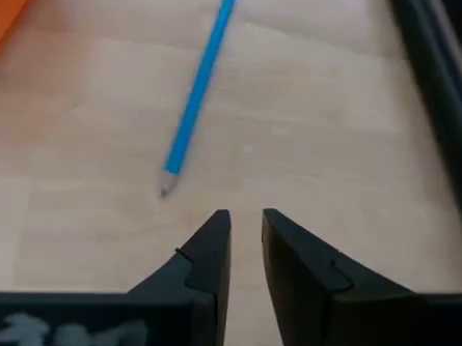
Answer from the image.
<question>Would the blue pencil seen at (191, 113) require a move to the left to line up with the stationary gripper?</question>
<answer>nope</answer>
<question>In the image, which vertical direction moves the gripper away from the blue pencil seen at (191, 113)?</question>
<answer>down</answer>
